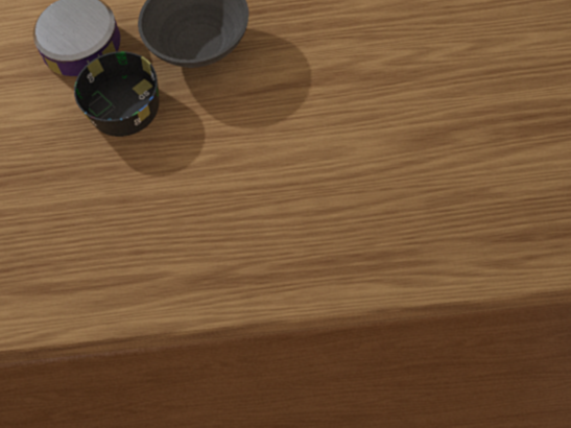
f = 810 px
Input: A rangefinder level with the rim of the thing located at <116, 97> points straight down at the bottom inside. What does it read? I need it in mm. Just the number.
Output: 32
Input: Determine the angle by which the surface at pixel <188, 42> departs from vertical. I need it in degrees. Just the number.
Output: 90
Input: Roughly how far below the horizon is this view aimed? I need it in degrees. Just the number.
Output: 63
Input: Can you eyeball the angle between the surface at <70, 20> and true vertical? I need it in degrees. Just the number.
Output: 90
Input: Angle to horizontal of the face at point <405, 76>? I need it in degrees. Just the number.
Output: 0
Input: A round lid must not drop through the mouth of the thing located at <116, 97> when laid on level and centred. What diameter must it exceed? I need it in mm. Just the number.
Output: 79
